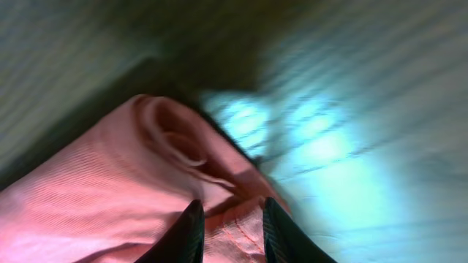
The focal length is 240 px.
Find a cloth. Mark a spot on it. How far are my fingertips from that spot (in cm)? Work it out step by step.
Where the fingertips would meet: at (231, 217), depth ≈ 9.5 cm
Cloth: at (96, 212), depth ≈ 11.6 cm
Forward = object depth - fingertip depth = 11.6 - 9.5 = 2.1 cm
Right of the fingertips ≈ -6.7 cm
Down from the fingertips ≈ 0.5 cm
Straight-line distance = √(forward² + right² + down²) = √(2.1² + (-6.7)² + 0.5²) = 7.0 cm
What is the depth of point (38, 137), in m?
0.102
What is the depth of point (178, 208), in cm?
11.4
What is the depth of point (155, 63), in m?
0.079
